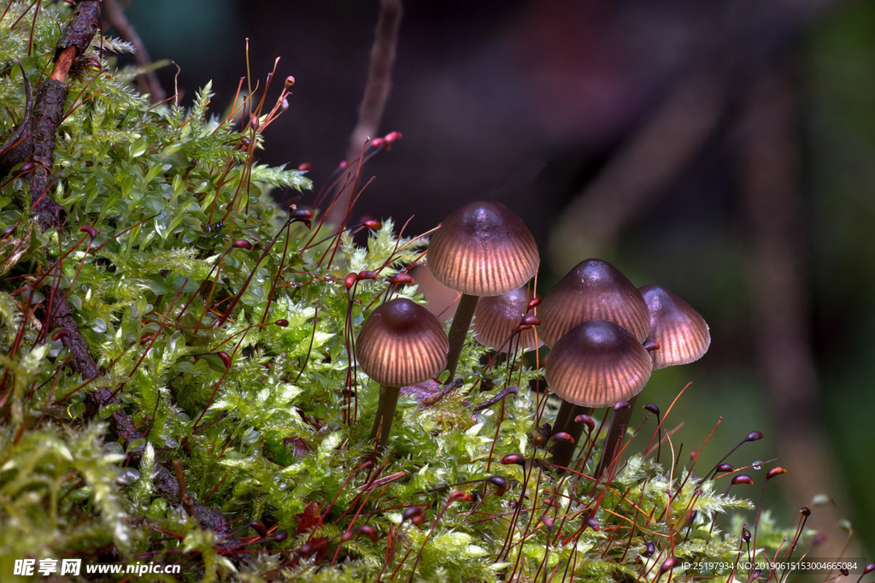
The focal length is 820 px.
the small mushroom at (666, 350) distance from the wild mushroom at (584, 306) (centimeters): 1
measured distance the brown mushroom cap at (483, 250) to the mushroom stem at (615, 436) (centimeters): 3
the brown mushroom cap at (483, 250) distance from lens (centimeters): 9
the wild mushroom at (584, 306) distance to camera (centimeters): 9
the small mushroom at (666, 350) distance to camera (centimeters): 9
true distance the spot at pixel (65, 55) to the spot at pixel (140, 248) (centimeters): 2
